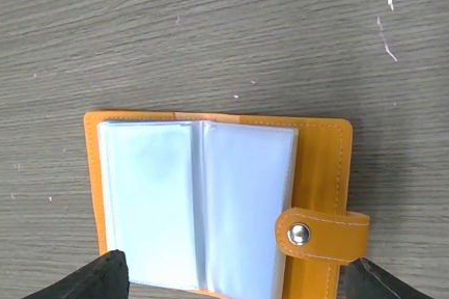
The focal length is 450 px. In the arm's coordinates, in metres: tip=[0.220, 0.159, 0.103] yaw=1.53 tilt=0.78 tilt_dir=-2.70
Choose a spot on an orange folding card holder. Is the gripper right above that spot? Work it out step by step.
Orange folding card holder: at (335, 245)
Where the gripper would land: (284, 233)
Gap right in the image ≈ 0.021 m
Gap up in the image ≈ -0.004 m
Image right, in the arm's axes = (cos(yaw), sin(yaw)) = (cos(1.53), sin(1.53)) = (0.041, 0.999)
Image up, in the arm's axes = (-sin(yaw), cos(yaw)) = (-0.999, 0.041)
Move = gap right × image right + gap up × image up = 0.021 × (0.041, 0.999) + (-0.004) × (-0.999, 0.041) = (0.005, 0.021) m
Target = tip + move = (0.220, 0.159) + (0.005, 0.021) = (0.225, 0.180) m
Distance to move = √(0.005² + 0.021²) = 0.022 m
Lined up (within 0.02 m)? 0.022 ≥ 0.02, so no
